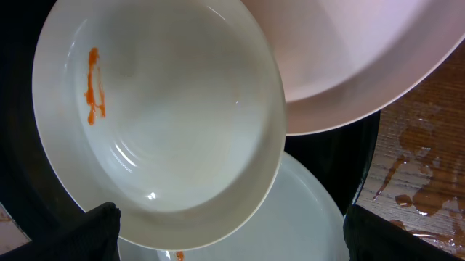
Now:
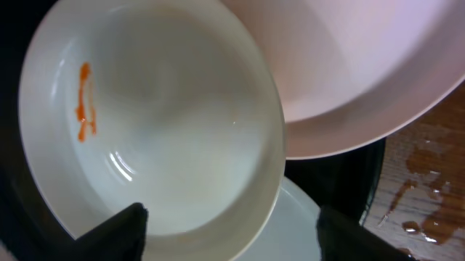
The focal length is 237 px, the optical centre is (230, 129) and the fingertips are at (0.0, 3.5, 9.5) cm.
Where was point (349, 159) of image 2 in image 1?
[346, 136]
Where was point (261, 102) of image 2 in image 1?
[264, 80]
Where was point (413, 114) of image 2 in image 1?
[408, 86]
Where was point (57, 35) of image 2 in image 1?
[67, 20]
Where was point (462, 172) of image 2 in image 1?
[451, 147]
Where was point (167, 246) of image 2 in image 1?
[171, 222]
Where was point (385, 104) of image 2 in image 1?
[380, 80]
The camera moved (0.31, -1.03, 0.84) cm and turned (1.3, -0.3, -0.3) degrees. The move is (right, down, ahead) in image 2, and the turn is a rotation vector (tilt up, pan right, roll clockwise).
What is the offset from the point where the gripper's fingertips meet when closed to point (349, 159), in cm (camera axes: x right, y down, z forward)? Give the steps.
In image 1: (346, 136)
Lens distortion: small
Corrected for the turn = (346, 136) rotated by (-1.3, 0.3, 0.3) degrees = (348, 142)
Shift in y = 142 - 159 = -17 px
Pixels from centre = 142 - 129 = 13 px
Depth = (focal length * move down - pixels from centre * move ahead) / shift = (237 * (-1.03) - 13 * 0.84) / (-17) = (-244.11 - 10.92) / (-17) = -255.03 / (-17) = 15.0 cm
Right of the camera = (x - centre x) * depth / focal length = (349 - 230) * 15.0 / 237 = 7.5 cm
Down from the camera = (y - centre y) * depth / focal length = (159 - 129) * 15.0 / 237 = 1.9 cm
Offset = (right, down, depth) - fingertips = (7.5, 1.9, 15.0) - (0.0, 3.5, 9.5) = (7.5, -1.6, 5.5) cm
Is that point where the fingertips would close? no
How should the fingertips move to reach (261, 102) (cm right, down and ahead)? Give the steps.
In image 1: (264, 80)
Lens distortion: small
Corrected for the turn = (264, 80) rotated by (-1.3, 0.3, 0.3) degrees = (265, 86)
Shift in y = 86 - 102 = -16 px
Pixels from centre = 86 - 129 = -43 px
Depth = (focal length * move down - pixels from centre * move ahead) / shift = (237 * (-1.03) - (-43) * 0.84) / (-16) = (-244.11 - (-36.12)) / (-16) = -207.99 / (-16) = 13.0 cm
Right of the camera = (x - centre x) * depth / focal length = (261 - 230) * 13.0 / 237 = 1.7 cm
Down from the camera = (y - centre y) * depth / focal length = (102 - 129) * 13.0 / 237 = -1.5 cm
Offset = (right, down, depth) - fingertips = (1.7, -1.5, 13.0) - (0.0, 3.5, 9.5) = (1.7, -5.0, 3.5) cm
Is that point where the fingertips would close? no
